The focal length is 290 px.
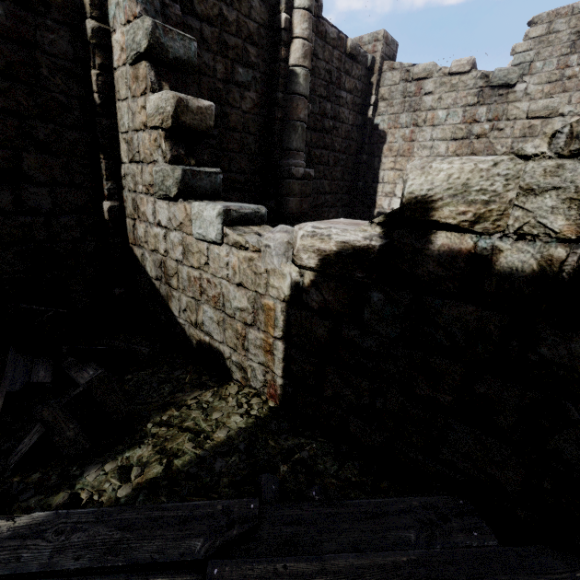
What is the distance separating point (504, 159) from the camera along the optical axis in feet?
5.95

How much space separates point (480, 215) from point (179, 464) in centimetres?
328

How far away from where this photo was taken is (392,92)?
10727 mm

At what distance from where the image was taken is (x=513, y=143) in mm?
8805

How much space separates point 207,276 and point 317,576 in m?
3.31

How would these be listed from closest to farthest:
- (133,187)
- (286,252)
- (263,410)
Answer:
1. (286,252)
2. (263,410)
3. (133,187)

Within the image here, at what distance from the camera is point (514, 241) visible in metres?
1.88

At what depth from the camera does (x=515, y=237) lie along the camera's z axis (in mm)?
1876

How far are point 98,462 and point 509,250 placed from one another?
3.86 m

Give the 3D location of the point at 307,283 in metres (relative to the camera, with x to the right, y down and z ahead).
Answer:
(0.18, -0.07, 2.99)

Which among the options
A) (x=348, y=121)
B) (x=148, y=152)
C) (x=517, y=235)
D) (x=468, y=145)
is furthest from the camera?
(x=348, y=121)

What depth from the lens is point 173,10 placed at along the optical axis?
180 inches

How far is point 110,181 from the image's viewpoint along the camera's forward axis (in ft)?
17.3

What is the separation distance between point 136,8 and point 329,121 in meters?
6.87

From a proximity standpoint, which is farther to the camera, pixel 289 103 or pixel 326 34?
pixel 326 34

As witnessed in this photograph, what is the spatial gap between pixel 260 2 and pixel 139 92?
187 inches

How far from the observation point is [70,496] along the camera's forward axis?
8.10 feet

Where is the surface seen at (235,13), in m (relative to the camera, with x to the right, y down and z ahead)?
(-1.22, -6.10, 6.55)

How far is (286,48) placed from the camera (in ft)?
24.5

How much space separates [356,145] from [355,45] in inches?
117

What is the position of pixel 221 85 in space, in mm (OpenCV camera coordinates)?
(-1564, -4637, 6713)

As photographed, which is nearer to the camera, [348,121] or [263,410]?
[263,410]

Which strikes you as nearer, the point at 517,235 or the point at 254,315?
the point at 517,235
